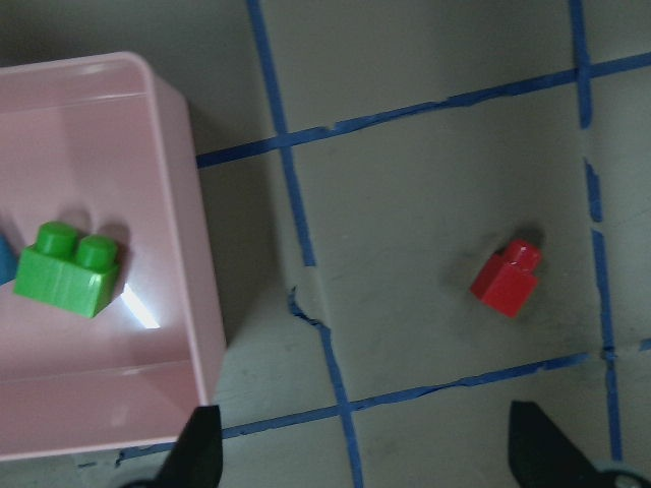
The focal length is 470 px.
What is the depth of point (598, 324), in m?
0.410
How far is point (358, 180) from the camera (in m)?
0.379
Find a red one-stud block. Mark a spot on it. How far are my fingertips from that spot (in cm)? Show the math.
Where the fingertips would meet: at (363, 417), depth ≈ 16.0 cm
Red one-stud block: at (505, 282), depth ≈ 36.9 cm
Forward = object depth - fingertip depth = 36.9 - 16.0 = 20.9 cm
Right of the fingertips ≈ 12.5 cm
Down from the fingertips ≈ -2.8 cm
Total distance = sqrt(forward^2 + right^2 + down^2) = sqrt(20.9^2 + 12.5^2 + (-2.8)^2) = 24.5 cm
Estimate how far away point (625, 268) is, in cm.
39.9
